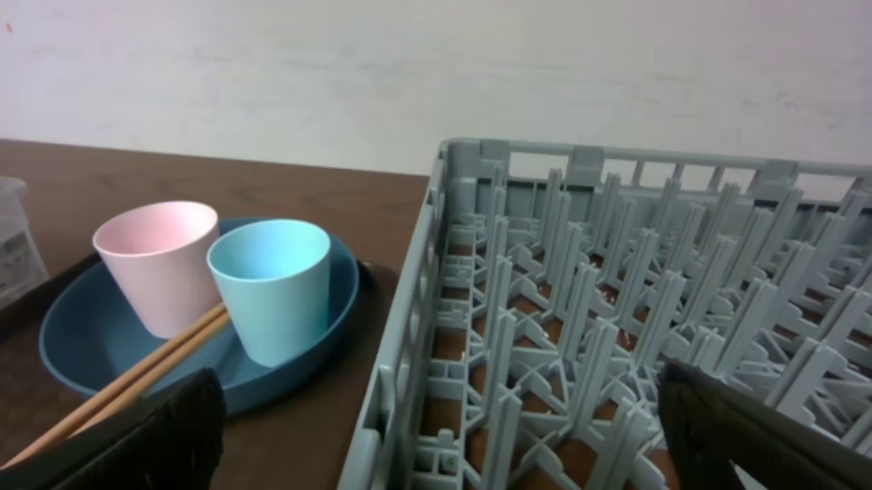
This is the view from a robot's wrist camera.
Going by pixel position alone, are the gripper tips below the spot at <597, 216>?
Yes.
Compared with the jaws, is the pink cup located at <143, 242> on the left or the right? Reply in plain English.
It's left for the pink cup located at <143, 242>.
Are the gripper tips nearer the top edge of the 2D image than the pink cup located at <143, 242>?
No.
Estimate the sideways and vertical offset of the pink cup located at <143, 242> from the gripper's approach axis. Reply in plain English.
Move the gripper 211 mm left and 61 mm down.
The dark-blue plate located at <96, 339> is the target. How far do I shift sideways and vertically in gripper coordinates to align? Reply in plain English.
Go 234 mm left and 116 mm down.
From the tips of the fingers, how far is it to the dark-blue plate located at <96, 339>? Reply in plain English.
The gap is 315 mm.
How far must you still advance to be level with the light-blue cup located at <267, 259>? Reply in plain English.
Close to 208 mm.
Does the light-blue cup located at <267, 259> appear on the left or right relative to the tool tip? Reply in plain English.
Easy: left.
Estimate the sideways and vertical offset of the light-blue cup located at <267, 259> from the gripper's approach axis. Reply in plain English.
Go 118 mm left and 70 mm down.
